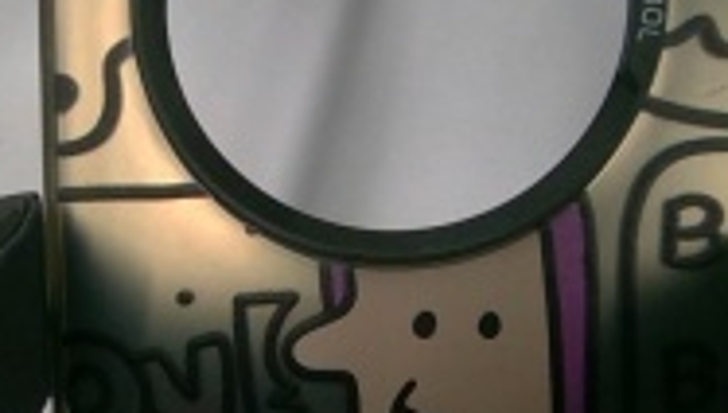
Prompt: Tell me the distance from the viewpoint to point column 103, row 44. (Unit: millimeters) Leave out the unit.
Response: 86

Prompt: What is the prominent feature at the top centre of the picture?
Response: A large round opening with a black rim

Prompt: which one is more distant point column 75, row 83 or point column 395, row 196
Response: point column 395, row 196

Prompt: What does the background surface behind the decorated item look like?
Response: A plain, pale grey surface

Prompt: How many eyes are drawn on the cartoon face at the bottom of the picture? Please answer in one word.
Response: Two

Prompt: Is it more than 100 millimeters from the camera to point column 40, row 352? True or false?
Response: false

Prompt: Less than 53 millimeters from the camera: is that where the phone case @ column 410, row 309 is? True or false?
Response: false

